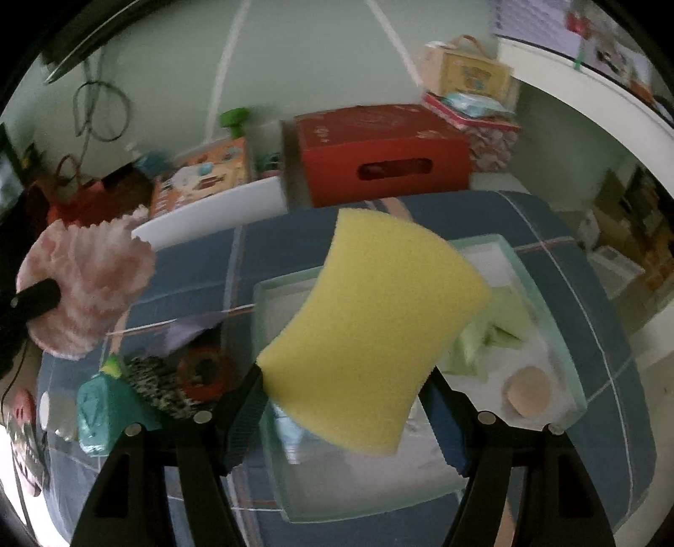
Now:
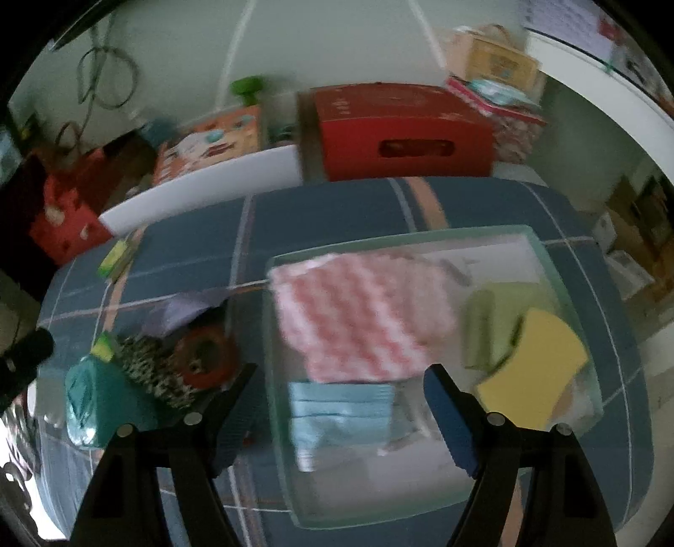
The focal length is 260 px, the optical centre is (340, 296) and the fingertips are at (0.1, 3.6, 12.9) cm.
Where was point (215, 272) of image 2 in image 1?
[210, 298]
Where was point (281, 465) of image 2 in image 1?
[271, 467]
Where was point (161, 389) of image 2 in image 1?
[164, 402]
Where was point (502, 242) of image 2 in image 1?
[475, 252]
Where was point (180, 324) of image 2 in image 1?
[181, 345]
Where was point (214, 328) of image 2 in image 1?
[211, 348]
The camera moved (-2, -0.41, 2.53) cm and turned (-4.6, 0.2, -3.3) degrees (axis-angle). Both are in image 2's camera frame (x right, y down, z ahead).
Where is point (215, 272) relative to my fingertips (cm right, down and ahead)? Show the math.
Same point in image 1: (210, 298)
Lens distortion: small
With the camera's turn undone = (210, 298) rotated by (4.6, -0.2, 3.3) degrees = (209, 270)
Shift in x = 209 - 215 = -6 px, too small to triangulate
Depth: about 27.0 cm
Right of the camera: about -14.2 cm
Down from the camera: about -2.7 cm
From the fingertips = (right, down, depth) - fingertips = (-14.2, -2.7, 27.0) - (0.1, 3.6, 12.9) = (-14.3, -6.3, 14.1) cm
Between the fingers? no
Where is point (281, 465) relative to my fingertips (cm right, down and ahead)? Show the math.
Same point in image 1: (271, 467)
Lens distortion: significant, but it mostly cancels in the depth
With the camera's turn undone = (271, 467) rotated by (4.6, -0.2, 3.3) degrees = (265, 435)
Shift in y = 435 - 465 = -30 px
Pixels from centre = 435 - 296 = 139 px
Depth = (focal length * move down - pixels from centre * move ahead) / shift = (260 * (-0.41) - 139 * 2.53) / (-30) = (-106.6 - 351.67) / (-30) = -458.27 / (-30) = 15.3 cm
Right of the camera: about -4.2 cm
Down from the camera: about 12.0 cm
From the fingertips = (right, down, depth) - fingertips = (-4.2, 12.0, 15.3) - (0.1, 3.6, 12.9) = (-4.3, 8.4, 2.4) cm
Between the fingers? no
